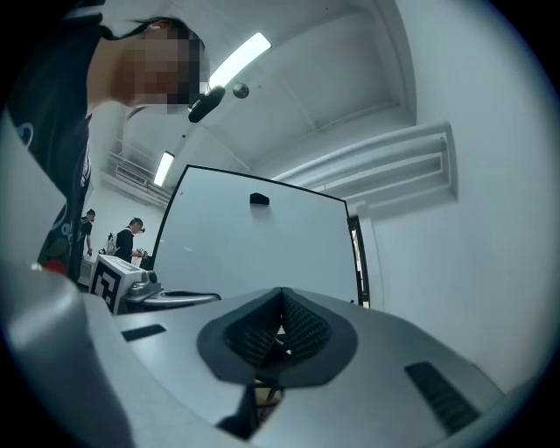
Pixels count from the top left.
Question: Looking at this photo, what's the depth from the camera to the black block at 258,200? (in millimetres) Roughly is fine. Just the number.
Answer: 728

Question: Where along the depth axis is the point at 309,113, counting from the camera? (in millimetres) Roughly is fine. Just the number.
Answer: 1659

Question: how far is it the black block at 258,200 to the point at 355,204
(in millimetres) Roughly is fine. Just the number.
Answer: 1035

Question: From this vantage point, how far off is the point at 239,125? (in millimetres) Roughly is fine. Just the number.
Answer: 1842

